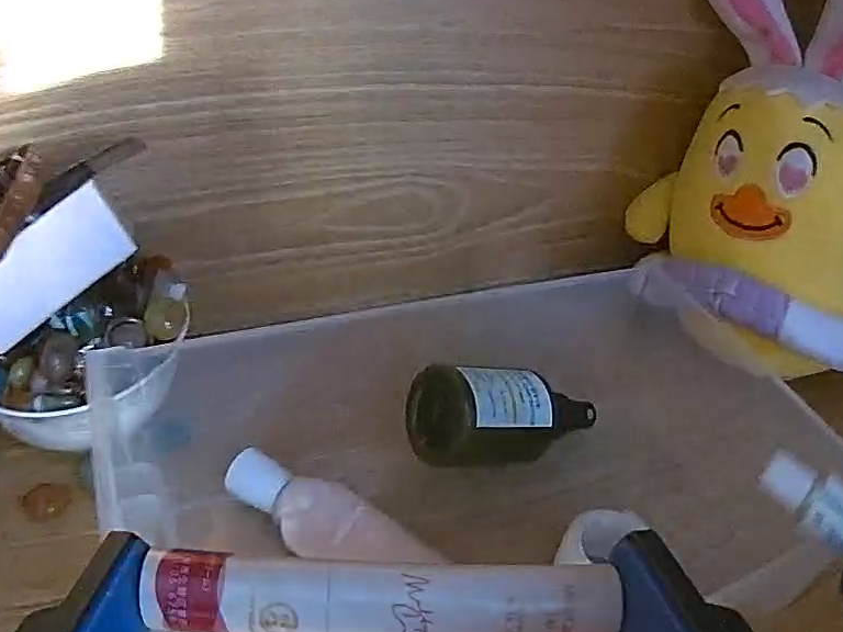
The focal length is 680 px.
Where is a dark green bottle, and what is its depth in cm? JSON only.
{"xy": [467, 413], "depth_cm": 25.5}
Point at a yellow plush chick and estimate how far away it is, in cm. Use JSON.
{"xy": [789, 200], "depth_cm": 29.2}
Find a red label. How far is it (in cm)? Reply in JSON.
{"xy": [186, 582], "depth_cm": 10.4}
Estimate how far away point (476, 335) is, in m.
0.28
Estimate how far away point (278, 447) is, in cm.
27.9
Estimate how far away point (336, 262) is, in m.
0.36
